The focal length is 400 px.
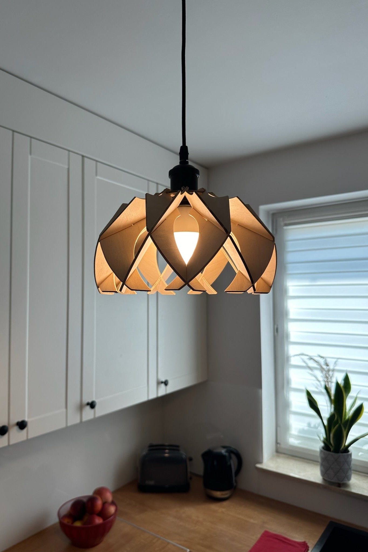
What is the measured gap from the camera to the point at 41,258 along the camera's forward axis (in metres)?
1.44

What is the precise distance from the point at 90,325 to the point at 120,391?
1.10 ft

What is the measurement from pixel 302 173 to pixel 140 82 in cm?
97

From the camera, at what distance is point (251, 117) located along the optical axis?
1.71m

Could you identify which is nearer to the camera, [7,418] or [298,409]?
[7,418]

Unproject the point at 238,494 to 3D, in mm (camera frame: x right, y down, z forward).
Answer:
(280, 1120, 2037)

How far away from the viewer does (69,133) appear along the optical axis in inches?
61.0

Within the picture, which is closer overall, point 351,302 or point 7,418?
point 7,418

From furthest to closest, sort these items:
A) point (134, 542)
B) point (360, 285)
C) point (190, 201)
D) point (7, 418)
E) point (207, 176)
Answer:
point (207, 176) > point (360, 285) > point (134, 542) > point (7, 418) > point (190, 201)

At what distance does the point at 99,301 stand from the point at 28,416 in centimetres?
51

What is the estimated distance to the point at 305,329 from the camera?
215 centimetres

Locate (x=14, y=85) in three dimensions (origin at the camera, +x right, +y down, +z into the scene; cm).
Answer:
(-58, -65, 137)

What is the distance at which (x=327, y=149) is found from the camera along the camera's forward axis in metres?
1.94

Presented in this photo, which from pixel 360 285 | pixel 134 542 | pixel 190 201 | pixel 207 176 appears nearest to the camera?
pixel 190 201

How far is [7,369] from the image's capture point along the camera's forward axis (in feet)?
4.32

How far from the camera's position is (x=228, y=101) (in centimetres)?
157

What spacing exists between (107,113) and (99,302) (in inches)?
31.2

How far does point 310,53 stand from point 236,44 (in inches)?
9.6

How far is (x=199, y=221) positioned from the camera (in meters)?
0.71

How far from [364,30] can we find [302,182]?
0.89m

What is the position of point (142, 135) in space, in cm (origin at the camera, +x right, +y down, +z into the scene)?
(-20, -67, 190)

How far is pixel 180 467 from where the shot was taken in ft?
6.68

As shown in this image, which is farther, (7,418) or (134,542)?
(134,542)
